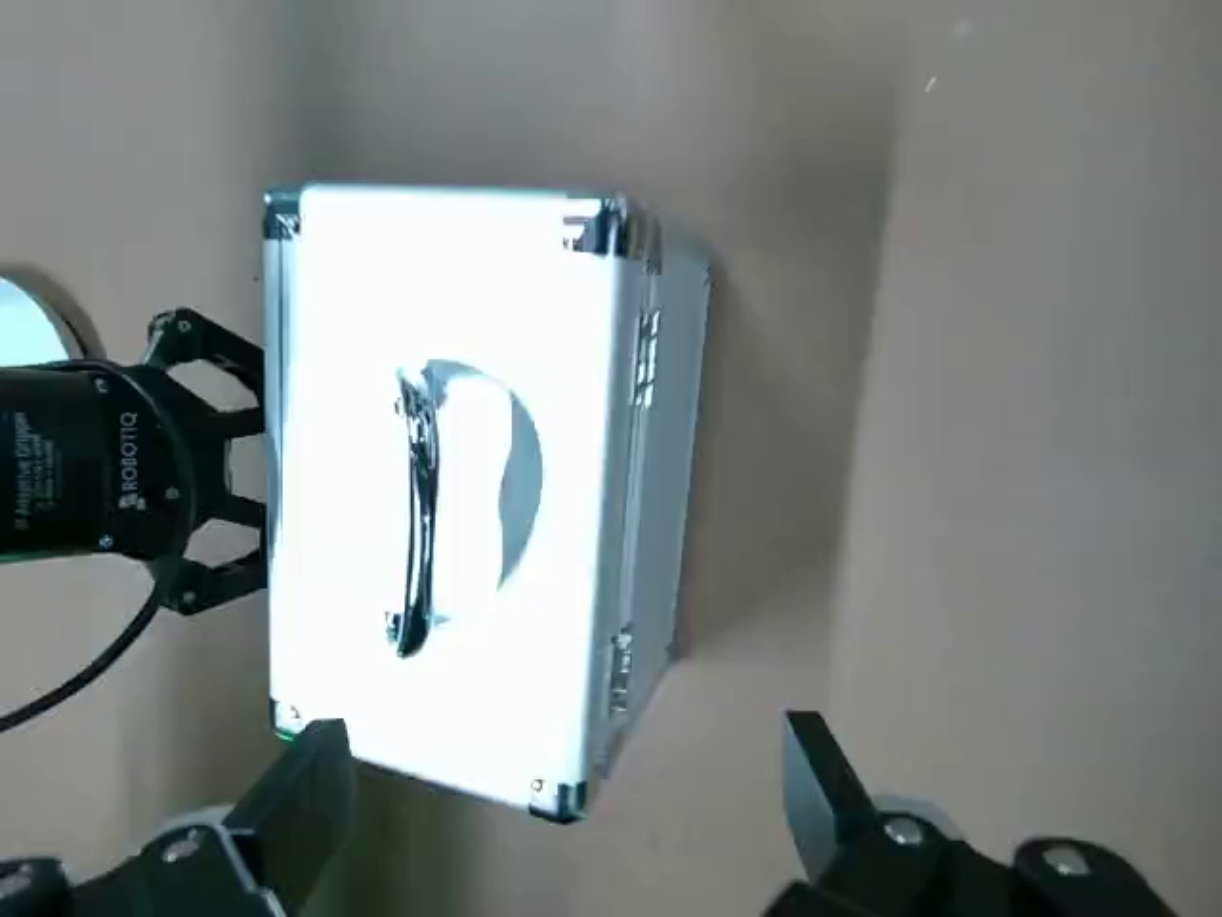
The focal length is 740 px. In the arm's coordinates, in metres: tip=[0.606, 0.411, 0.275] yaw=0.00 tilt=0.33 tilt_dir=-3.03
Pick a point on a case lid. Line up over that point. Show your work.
Case lid: at (457, 478)
Where the gripper would land: (758, 488)
Error right in the picture ≈ -0.093 m
Error up in the picture ≈ 0.028 m
Picture right, in the arm's axes = (cos(yaw), sin(yaw)) = (cos(0.00), sin(0.00)) = (1.000, 0.000)
Picture up, in the arm's axes = (-sin(yaw), cos(yaw)) = (0.000, 1.000)
Move = error right × picture right + error up × picture up = -0.093 × (1.000, 0.000) + 0.028 × (0.000, 1.000) = (-0.093, 0.028) m
New position = tip + move = (0.606, 0.411) + (-0.093, 0.028) = (0.513, 0.439) m
Length of the move = √((-0.093)² + 0.028²) = 0.097 m
Lined up to begin with (within 0.02 m)? 0.097 ≥ 0.02, so no
